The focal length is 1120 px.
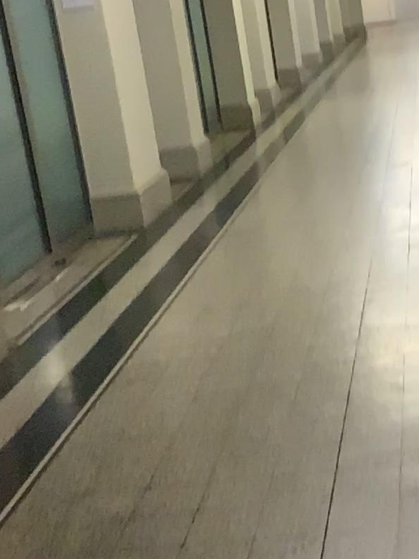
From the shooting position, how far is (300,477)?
347 cm

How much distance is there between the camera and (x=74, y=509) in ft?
11.6

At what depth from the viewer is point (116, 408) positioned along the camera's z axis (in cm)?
434

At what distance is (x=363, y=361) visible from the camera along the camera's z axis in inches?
173

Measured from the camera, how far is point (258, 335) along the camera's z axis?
495cm
